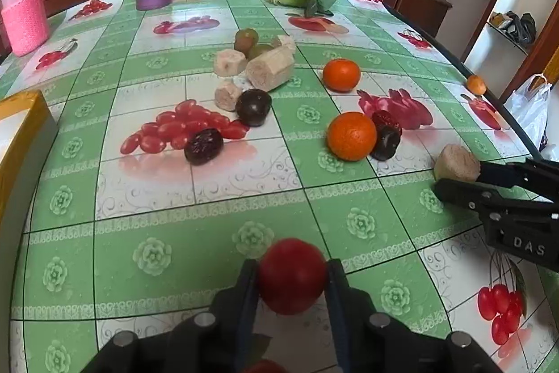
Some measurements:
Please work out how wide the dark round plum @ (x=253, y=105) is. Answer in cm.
2.4
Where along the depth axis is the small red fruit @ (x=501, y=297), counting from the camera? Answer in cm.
14.9
